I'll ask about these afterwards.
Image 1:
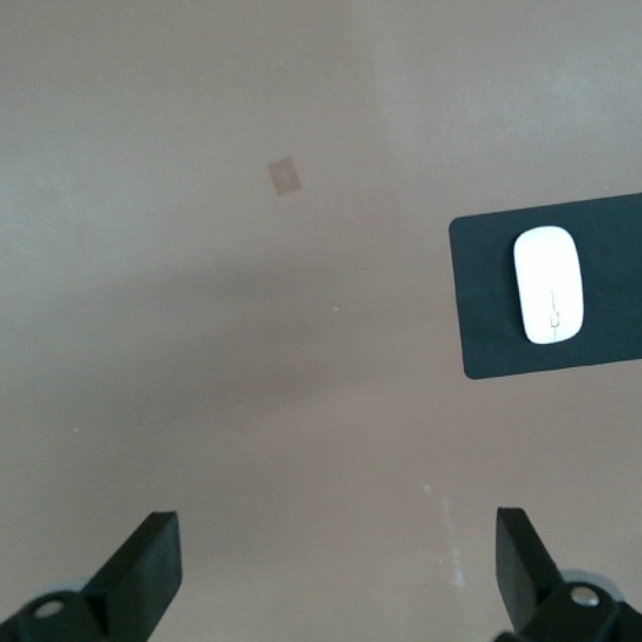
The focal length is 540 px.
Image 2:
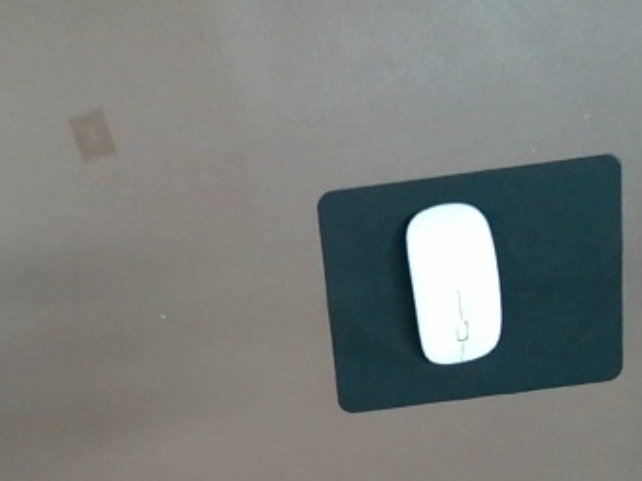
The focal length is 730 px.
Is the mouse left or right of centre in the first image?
right
